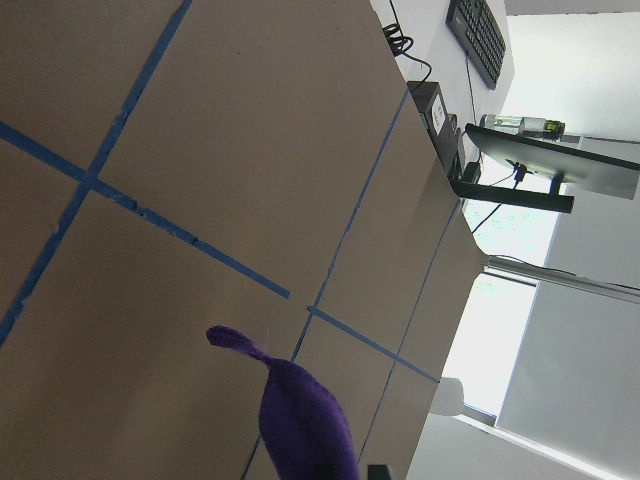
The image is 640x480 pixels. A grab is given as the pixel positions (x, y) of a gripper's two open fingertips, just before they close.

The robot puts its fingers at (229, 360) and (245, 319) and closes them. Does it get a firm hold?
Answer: Yes

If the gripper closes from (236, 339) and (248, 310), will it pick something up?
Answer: No

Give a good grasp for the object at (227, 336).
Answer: [[223, 355], [235, 318]]

